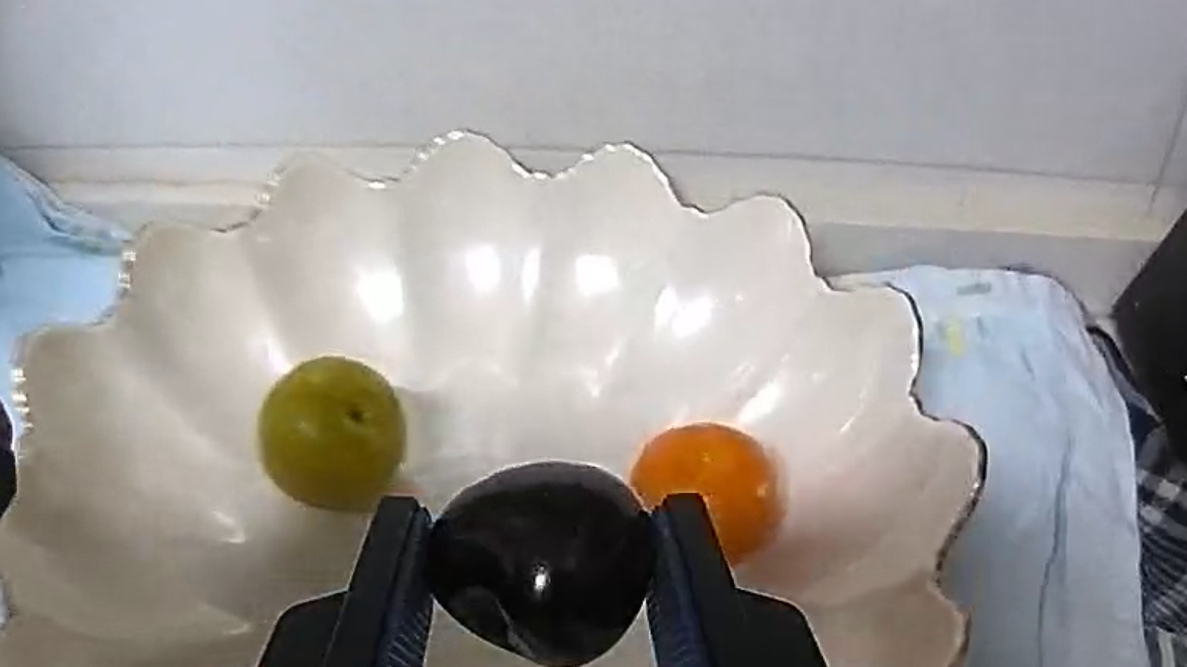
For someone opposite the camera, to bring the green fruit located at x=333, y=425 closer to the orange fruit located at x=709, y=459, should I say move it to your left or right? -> left
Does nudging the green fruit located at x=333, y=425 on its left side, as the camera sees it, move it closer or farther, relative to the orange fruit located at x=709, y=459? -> closer
